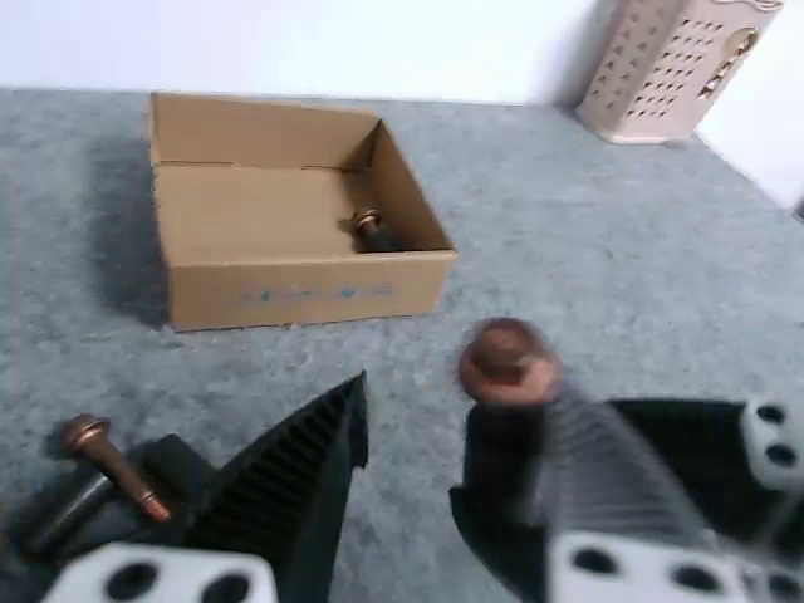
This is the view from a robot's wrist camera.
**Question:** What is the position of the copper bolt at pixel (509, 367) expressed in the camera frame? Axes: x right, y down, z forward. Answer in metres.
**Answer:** (0.021, 0.013, 0.112)

